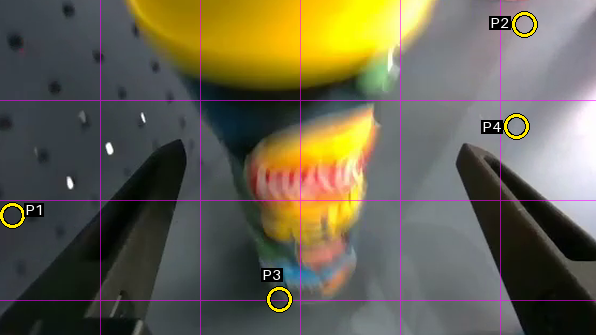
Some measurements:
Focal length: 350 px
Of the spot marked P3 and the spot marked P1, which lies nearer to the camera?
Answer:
The spot marked P1.
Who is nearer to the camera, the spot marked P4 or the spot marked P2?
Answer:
The spot marked P4.
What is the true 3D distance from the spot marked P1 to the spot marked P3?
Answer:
About 16.0cm.
